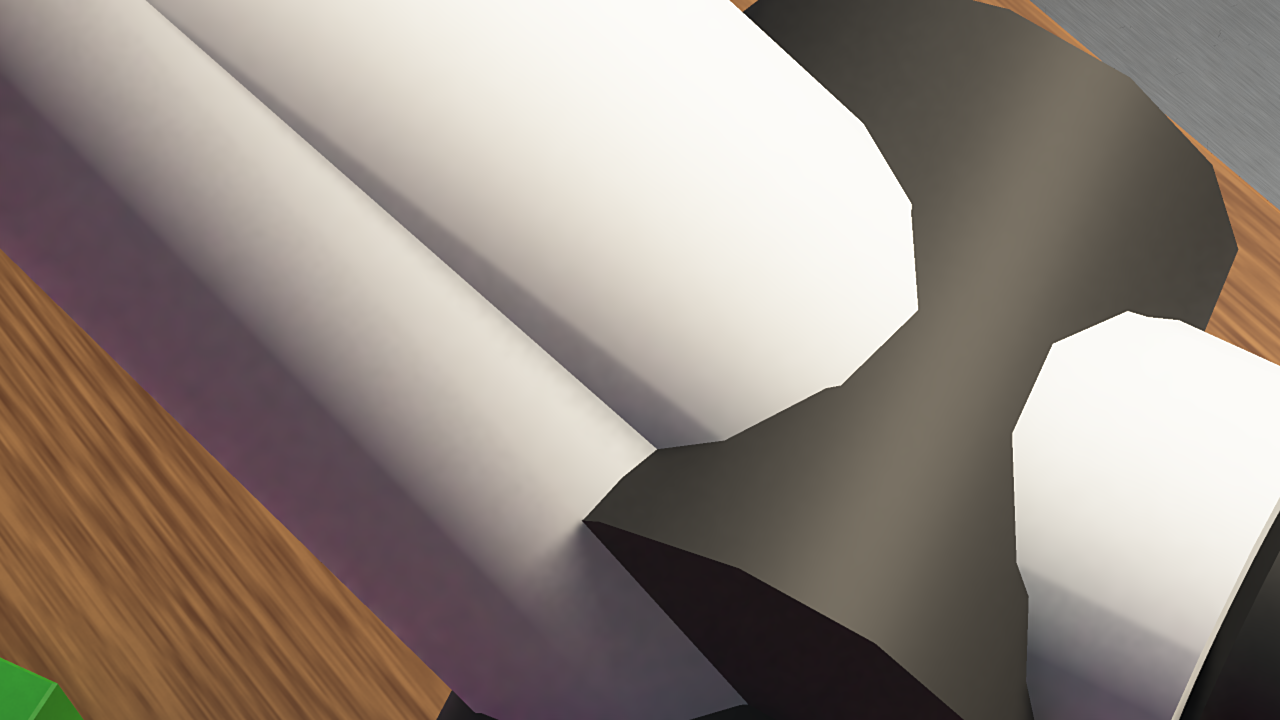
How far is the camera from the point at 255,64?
34.1 cm

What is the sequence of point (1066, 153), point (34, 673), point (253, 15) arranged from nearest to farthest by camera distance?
point (253, 15) → point (1066, 153) → point (34, 673)

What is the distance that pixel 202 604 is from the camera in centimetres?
71.1

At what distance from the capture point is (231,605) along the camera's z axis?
27.92 inches

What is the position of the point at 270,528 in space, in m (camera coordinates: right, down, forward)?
(-0.096, 0.044, 0.720)

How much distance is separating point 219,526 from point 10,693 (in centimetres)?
7.4

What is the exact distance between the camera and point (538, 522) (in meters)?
0.39

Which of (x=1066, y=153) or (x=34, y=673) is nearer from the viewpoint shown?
(x=1066, y=153)

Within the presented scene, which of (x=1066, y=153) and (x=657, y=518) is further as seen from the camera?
(x=1066, y=153)

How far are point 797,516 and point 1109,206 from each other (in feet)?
0.25

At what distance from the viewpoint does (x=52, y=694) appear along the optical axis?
26.63 inches

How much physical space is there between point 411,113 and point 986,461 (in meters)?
0.11

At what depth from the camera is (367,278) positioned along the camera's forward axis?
36.2 cm

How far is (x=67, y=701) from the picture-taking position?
68.4 cm

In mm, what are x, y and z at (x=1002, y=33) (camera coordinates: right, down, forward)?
(56, -51, 430)

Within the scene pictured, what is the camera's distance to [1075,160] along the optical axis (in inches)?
16.73

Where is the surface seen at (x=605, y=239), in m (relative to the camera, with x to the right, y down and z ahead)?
(-0.005, -0.016, 0.373)

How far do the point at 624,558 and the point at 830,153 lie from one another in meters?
0.07

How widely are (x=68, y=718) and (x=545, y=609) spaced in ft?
1.03

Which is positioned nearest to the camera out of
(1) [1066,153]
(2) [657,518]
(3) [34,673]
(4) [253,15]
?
(4) [253,15]

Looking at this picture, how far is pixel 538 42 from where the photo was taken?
0.36m

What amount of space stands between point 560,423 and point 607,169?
1.55 inches
